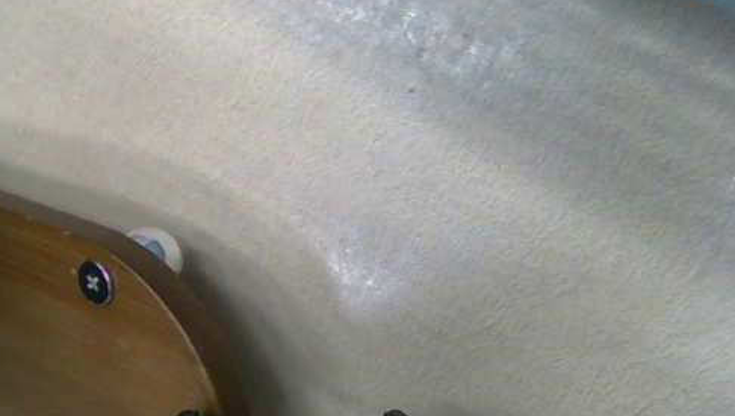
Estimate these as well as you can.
Query: Is pixel (336, 100) more than 8.4 in from where the picture was taken?
Result: No.
Query: Straight-line distance, pixel (307, 238) to pixel (403, 282)? Tell me briefly.
Result: Between pixel (307, 238) and pixel (403, 282), the distance is 1.1 in.
Query: Please estimate how far pixel (496, 77) lies from pixel (336, 233). Use a full sentence.
Result: A straight line from pixel (496, 77) to pixel (336, 233) would be 2.1 in long.
Query: How far does the camera sit from pixel (403, 282)? Tell me briefly.
Result: The distance between the lens and pixel (403, 282) is 6.3 in.
Query: Let me check the distance from pixel (336, 100) to pixel (17, 357). Use a full sentence.
Result: The direct distance between pixel (336, 100) and pixel (17, 357) works out to 4.7 in.
Query: what depth is pixel (496, 77) at
Tell me briefly.
Result: Pixel (496, 77) appears at a camera distance of 5.8 in.
Query: Find the distance between pixel (336, 233) and the camera. Use a full sentence.
Result: The distance from the camera to pixel (336, 233) comes out to 6.5 in.
